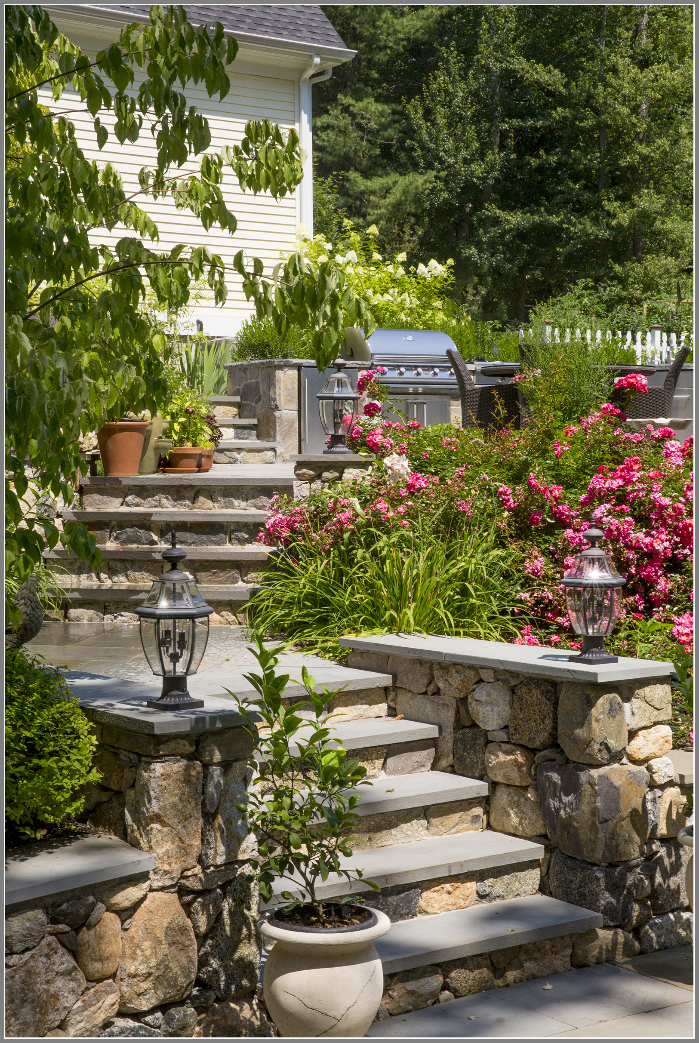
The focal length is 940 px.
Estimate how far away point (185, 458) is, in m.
6.61
